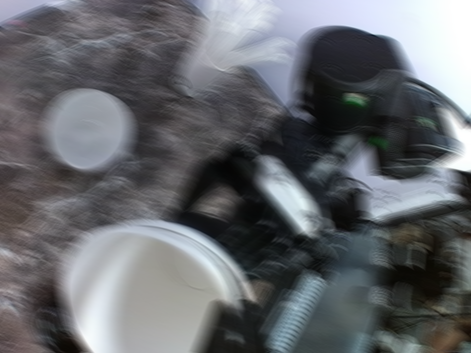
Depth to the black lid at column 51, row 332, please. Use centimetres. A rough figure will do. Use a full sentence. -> Judging by eye, the black lid at column 51, row 332 is 22 cm from the camera.
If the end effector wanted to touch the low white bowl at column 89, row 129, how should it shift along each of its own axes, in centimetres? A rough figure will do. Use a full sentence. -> In the tool frame, the low white bowl at column 89, row 129 is offset from the fingertips by 21 cm left, 2 cm up and 27 cm forward.
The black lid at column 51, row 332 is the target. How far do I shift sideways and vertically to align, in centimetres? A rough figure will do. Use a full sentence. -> In the plane perpendicular to the gripper's axis, the tool must move to align with the black lid at column 51, row 332 by 23 cm left and 18 cm down.
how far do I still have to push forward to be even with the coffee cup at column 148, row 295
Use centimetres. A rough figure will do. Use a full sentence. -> Ignoring sideways offset, the coffee cup at column 148, row 295 is ahead of the fingertips along the approach axis by 2 cm.
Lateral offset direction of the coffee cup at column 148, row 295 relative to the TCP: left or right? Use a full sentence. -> From the hand's current position, the coffee cup at column 148, row 295 is to the left.
